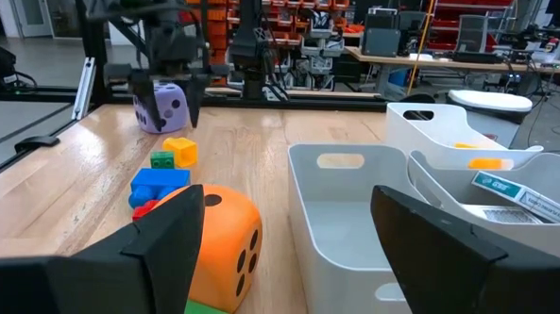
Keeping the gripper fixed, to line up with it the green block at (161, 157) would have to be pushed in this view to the right.
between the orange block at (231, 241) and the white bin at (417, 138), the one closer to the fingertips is the orange block.
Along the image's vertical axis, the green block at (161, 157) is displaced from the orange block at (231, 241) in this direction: up.
